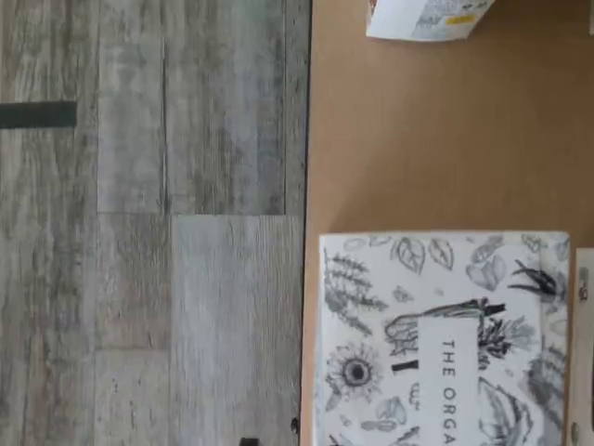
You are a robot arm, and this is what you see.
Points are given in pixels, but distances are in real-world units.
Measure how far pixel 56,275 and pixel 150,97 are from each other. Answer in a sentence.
The distance from pixel 56,275 to pixel 150,97 is 144 mm.
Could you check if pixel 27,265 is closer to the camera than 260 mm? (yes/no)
No.
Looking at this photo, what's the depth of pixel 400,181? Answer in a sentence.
Seen from the camera, pixel 400,181 lies at a depth of 325 mm.
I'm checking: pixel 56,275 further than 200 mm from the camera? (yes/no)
Yes.
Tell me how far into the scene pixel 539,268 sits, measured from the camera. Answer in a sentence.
Pixel 539,268 appears at a camera distance of 142 mm.
